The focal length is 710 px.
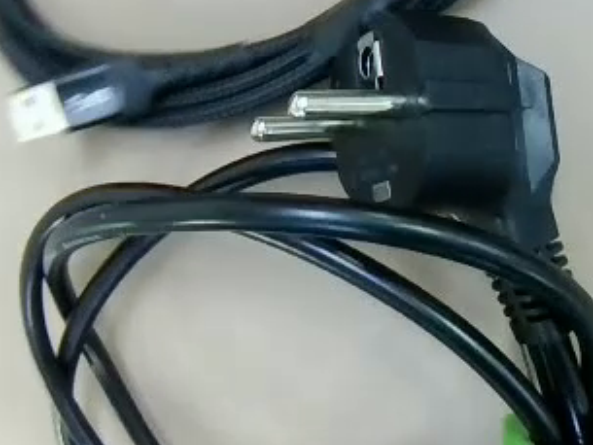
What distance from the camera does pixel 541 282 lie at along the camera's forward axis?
0.115m

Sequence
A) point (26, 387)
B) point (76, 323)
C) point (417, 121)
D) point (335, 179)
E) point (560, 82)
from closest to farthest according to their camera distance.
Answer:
point (417, 121)
point (560, 82)
point (335, 179)
point (76, 323)
point (26, 387)

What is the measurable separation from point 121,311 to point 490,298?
10.3cm

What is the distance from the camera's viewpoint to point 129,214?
136 mm

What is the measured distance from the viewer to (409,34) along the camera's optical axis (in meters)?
0.120

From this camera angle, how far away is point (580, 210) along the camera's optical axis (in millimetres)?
148

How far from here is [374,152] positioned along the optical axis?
0.417 ft

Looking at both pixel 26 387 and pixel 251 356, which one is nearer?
pixel 251 356

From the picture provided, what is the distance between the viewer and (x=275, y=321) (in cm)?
18.2

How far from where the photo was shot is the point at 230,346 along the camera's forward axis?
0.620 feet

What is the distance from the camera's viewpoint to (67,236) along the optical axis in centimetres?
15.0

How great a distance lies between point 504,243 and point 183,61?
0.080 m

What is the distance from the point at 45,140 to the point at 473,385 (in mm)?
132

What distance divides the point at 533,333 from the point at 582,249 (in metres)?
0.037

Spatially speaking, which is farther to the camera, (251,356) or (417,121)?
(251,356)

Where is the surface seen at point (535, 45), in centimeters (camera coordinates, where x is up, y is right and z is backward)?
(3.8, 5.0, -14.1)

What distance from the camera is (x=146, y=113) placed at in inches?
6.18

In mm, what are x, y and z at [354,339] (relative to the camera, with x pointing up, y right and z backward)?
(-29, 14, -176)

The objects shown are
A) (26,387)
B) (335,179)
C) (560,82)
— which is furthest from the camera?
(26,387)

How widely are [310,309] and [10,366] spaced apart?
0.370 ft

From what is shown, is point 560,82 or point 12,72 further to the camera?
point 12,72

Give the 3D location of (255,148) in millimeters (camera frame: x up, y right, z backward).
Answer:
(18, -10, -168)

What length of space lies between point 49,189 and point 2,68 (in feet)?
0.122
